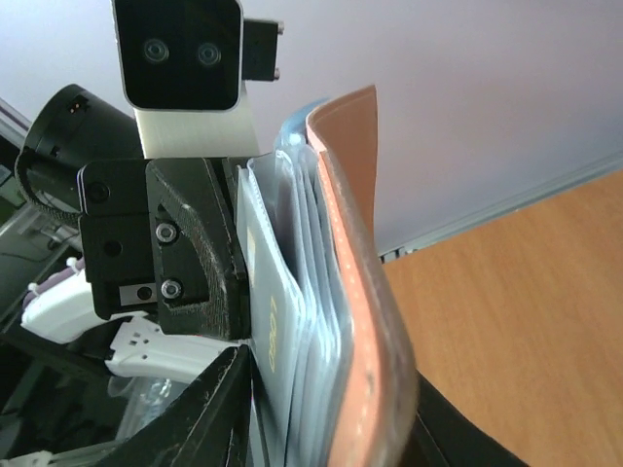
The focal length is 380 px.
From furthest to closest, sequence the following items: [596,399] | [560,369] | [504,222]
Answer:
[504,222], [560,369], [596,399]

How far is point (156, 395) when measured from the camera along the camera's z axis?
79.5 cm

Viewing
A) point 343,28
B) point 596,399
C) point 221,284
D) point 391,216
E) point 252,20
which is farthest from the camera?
point 391,216

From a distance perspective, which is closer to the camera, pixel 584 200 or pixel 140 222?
pixel 140 222

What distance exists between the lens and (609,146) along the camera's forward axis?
0.57 metres

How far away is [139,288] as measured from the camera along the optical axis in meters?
0.16

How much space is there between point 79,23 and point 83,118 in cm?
38.7

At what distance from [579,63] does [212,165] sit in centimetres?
56.8

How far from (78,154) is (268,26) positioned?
127 mm

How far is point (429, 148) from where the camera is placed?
1.938 ft

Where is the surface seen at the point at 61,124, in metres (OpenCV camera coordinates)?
(-0.130, -0.056, 0.199)

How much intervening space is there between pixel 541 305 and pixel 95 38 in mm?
665

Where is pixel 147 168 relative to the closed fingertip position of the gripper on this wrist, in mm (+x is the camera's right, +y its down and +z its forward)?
(-54, -54, 31)

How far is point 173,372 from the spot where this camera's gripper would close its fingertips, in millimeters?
396

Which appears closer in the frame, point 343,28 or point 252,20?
point 252,20

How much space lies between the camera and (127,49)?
13.1 centimetres

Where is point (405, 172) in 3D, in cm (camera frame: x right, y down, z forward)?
(15.7, -9.4, 62.3)

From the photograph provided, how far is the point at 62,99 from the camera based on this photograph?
0.661ft

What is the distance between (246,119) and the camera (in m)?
0.15

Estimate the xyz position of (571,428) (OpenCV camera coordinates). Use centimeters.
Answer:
(26.4, 19.9, 38.0)

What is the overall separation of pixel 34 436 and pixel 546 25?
2.86m

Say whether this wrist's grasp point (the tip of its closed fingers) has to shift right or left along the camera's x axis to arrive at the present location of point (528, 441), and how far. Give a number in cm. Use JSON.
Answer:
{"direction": "right", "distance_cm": 22.8}

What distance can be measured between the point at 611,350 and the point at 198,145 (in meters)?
0.47

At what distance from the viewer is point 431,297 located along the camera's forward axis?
22.55 inches

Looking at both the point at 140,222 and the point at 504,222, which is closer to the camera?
the point at 140,222

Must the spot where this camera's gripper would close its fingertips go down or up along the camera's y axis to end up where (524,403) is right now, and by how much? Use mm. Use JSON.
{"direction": "down", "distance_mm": 156}

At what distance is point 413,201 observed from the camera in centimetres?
66.4
